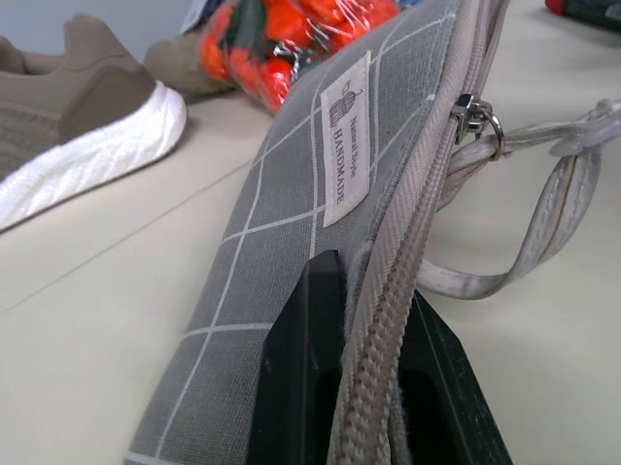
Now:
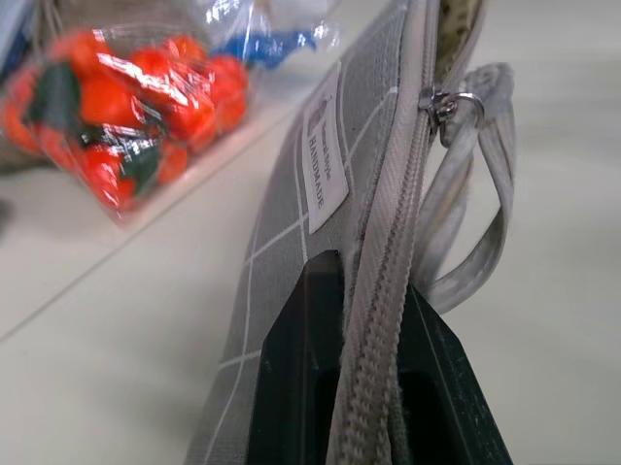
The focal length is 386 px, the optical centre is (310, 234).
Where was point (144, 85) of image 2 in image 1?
[315, 9]
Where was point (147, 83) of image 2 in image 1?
[318, 8]
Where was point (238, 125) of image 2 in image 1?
hidden
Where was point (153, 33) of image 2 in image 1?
out of view
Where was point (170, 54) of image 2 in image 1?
out of view
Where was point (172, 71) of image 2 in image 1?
[339, 0]
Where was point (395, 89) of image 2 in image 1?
moved
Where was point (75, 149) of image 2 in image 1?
[258, 63]
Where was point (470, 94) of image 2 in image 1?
moved
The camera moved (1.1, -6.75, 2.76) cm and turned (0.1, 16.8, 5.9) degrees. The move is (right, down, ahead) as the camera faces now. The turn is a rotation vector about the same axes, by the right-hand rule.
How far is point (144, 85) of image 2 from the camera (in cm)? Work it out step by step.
Same point in image 1: (315, 9)
Lens distortion: small
Corrected for the turn = (315, 9) rotated by (-0.1, -16.8, -5.9) degrees = (174, 5)
Parallax in y = 5 - 85 = -80 px
Pixels from centre = 5 - 234 = -229 px
Depth = (focal length * move down - pixels from centre * move ahead) / parallax = (386 * (-6.75) - (-229) * 2.76) / (-80) = (-2605.5 - (-632.04)) / (-80) = -1973.46 / (-80) = 24.7 cm
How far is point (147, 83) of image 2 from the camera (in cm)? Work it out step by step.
Same point in image 1: (318, 8)
Lens distortion: small
Corrected for the turn = (318, 8) rotated by (-0.1, -16.8, -5.9) degrees = (177, 5)
Parallax in y = 5 - 83 = -78 px
Pixels from centre = 5 - 234 = -229 px
Depth = (focal length * move down - pixels from centre * move ahead) / parallax = (386 * (-6.75) - (-229) * 2.76) / (-78) = (-2605.5 - (-632.04)) / (-78) = -1973.46 / (-78) = 25.3 cm
